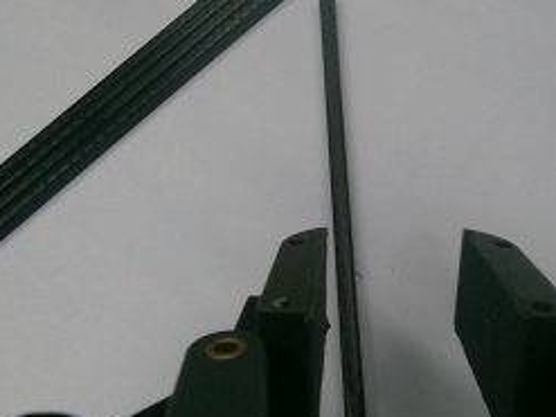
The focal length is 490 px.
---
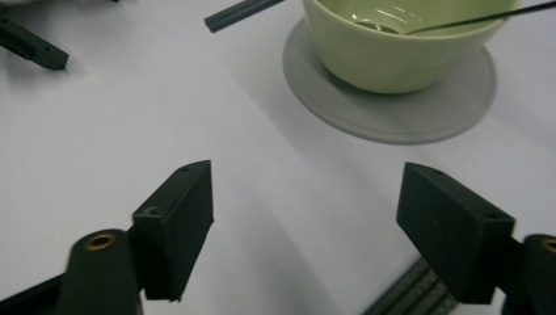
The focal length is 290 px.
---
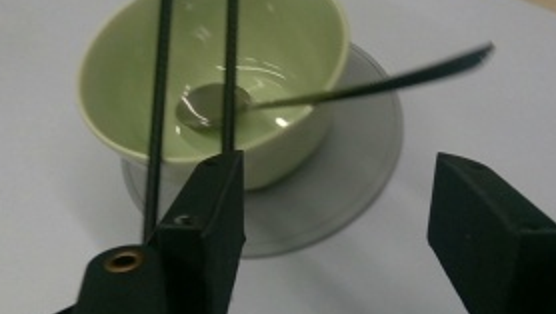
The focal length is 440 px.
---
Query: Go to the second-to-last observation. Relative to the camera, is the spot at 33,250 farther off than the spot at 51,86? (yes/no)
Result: No.
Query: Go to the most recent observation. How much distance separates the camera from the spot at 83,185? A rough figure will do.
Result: That's 25 cm.
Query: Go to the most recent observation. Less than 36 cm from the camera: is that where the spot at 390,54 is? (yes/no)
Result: Yes.
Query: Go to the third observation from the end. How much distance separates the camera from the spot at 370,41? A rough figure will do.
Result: 18 cm, roughly.
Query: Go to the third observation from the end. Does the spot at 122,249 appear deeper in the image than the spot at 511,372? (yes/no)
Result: Yes.
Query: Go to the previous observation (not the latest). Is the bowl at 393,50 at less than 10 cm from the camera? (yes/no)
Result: No.
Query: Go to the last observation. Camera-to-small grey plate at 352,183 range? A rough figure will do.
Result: Around 22 cm.
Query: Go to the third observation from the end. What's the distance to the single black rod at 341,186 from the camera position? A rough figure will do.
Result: Maybe 15 cm.
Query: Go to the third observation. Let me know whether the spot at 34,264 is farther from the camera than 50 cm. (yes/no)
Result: No.
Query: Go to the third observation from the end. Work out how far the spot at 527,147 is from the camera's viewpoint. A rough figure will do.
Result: It's about 15 cm away.
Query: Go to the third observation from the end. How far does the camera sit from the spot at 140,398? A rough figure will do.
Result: Roughly 13 cm from the viewpoint.
